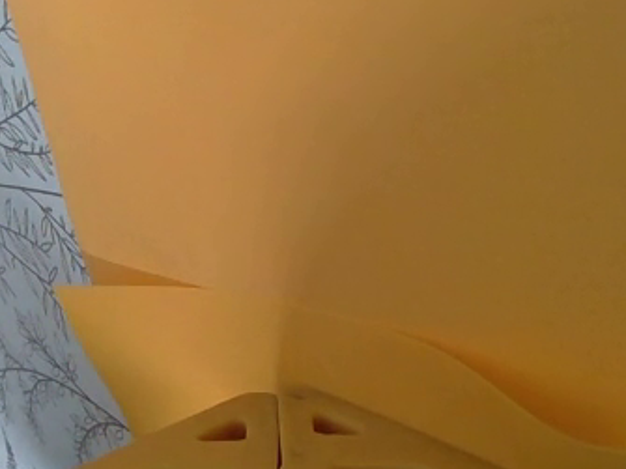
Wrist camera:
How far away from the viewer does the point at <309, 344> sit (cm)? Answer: 8.7
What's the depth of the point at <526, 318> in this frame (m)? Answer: 0.063
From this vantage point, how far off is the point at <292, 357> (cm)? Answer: 9.0
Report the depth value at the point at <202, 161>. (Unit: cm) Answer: 8.9
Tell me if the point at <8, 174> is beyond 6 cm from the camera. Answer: yes
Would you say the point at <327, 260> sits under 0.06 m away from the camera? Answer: no
